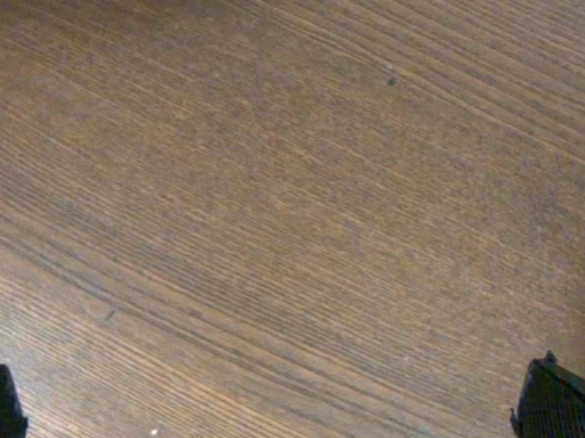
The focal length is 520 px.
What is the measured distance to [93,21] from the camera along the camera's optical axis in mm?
265

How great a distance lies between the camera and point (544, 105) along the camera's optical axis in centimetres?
26.0

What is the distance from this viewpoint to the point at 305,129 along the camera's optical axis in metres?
0.259

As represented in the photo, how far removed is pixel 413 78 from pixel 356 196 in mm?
67

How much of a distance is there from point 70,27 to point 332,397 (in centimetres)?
23.0

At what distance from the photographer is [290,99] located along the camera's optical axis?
261mm

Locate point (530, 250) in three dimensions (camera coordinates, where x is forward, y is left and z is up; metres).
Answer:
(0.253, -0.114, -0.015)

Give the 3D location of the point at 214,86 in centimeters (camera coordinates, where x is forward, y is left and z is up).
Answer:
(26.1, 4.0, 6.8)

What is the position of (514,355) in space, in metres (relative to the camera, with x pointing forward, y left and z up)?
(0.248, -0.104, -0.065)

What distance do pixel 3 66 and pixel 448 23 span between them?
0.761 feet

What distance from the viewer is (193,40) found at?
0.264 metres

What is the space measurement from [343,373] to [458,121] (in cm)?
13.5

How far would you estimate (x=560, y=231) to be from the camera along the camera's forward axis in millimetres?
254

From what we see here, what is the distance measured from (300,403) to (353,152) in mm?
124

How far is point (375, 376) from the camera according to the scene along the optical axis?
248mm

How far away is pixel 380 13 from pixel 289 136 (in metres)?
0.080

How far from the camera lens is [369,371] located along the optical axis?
9.75 inches

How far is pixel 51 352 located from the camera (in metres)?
0.248
